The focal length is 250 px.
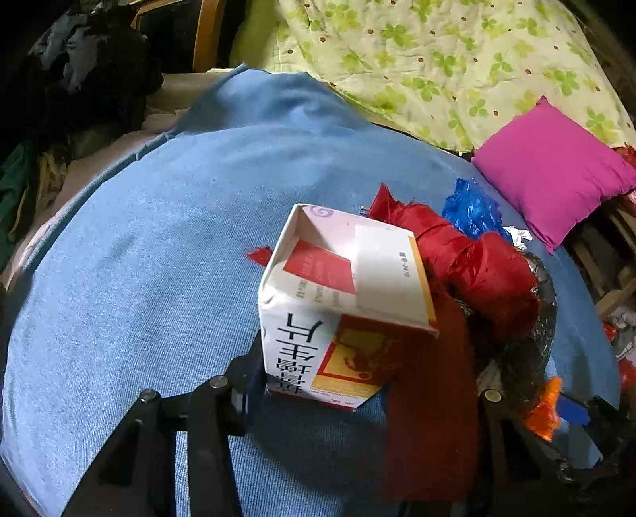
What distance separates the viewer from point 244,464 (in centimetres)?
8.7

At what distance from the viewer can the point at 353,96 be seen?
0.552 meters

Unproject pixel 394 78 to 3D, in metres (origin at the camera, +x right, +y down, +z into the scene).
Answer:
(0.250, -0.631, 0.578)

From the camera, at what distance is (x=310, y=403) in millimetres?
110

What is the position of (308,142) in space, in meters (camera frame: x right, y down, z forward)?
(-0.012, -0.179, 0.302)

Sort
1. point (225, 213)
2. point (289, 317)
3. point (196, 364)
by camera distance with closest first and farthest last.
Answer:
point (289, 317) < point (196, 364) < point (225, 213)

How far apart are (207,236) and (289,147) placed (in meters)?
0.174

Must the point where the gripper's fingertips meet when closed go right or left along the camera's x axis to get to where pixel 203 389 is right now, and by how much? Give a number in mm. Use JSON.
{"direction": "left", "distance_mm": 38}

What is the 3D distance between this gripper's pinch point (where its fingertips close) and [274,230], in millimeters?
94

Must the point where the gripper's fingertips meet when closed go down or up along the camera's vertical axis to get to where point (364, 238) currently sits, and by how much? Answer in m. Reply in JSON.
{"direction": "up", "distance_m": 0.047}

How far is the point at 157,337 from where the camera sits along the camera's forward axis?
115 millimetres

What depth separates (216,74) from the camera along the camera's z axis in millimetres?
416

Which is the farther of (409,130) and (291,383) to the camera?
(409,130)

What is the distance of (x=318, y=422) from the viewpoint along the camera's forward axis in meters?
0.106

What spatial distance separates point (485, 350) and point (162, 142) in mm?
451

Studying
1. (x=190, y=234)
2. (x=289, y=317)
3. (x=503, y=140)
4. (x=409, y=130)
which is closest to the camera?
(x=289, y=317)

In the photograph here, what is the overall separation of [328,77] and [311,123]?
35.2 cm

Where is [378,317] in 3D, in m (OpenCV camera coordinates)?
(0.015, 0.011, 0.059)

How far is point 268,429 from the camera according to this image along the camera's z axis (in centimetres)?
10.0

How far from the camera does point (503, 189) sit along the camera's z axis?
428mm

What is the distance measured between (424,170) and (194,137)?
1.151 feet

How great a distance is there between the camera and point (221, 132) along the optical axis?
0.968ft

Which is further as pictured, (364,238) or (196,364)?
(196,364)

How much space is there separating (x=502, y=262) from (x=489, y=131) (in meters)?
0.842

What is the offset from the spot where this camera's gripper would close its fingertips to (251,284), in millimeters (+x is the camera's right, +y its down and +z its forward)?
(-42, -27, 21)

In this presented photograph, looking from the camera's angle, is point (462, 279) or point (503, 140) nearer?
point (462, 279)

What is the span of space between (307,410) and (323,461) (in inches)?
1.13
